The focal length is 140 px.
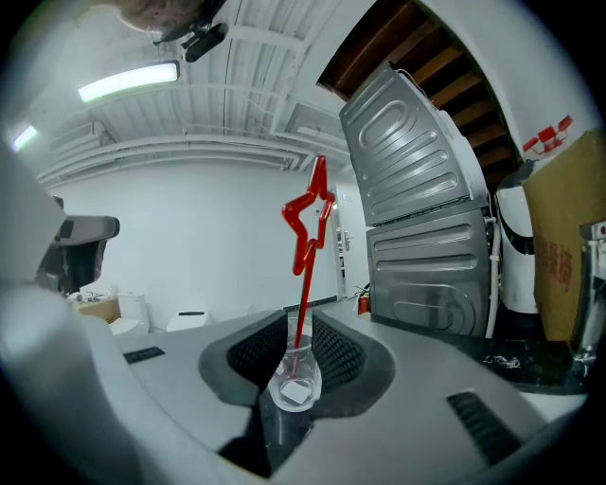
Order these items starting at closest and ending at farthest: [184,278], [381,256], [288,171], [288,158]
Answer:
1. [381,256]
2. [184,278]
3. [288,158]
4. [288,171]

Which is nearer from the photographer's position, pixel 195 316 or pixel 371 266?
pixel 371 266

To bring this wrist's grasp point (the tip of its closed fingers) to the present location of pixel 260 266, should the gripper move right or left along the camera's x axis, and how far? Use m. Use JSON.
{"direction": "left", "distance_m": 0.551}

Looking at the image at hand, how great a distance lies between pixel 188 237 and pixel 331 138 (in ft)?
7.470

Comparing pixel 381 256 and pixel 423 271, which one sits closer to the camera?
pixel 423 271

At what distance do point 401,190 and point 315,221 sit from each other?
1783mm

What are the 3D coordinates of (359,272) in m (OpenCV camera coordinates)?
(0.992, 0.540, 2.376)

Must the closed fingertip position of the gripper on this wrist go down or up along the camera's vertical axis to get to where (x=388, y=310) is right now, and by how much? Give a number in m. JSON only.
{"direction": "down", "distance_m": 0.261}

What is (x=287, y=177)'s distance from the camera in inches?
85.60

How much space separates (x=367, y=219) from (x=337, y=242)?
5.522 ft

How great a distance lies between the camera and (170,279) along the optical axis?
1398 millimetres

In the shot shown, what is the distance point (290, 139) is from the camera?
1762 mm

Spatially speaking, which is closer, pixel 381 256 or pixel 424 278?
pixel 424 278

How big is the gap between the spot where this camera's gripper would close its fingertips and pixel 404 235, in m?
0.584

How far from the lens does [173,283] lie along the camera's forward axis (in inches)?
55.42

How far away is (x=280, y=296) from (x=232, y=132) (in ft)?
7.929

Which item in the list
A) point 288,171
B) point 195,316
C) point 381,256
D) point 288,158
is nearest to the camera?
point 381,256

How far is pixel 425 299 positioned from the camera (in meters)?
0.416

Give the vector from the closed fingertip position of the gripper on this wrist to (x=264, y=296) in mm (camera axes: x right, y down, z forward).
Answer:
(-503, 703, 1741)

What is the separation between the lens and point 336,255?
2.323 m

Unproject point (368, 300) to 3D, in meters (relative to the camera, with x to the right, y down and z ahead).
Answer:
(0.451, 0.403, 0.884)

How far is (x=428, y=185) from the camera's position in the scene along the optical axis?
1.323 feet

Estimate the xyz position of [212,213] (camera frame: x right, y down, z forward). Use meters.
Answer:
(-1.182, -0.366, 1.702)

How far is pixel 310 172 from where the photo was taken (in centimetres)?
234.6

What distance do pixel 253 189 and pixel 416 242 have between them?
2.010 metres

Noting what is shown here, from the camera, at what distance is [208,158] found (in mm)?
1725

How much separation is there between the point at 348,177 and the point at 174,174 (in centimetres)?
293.3
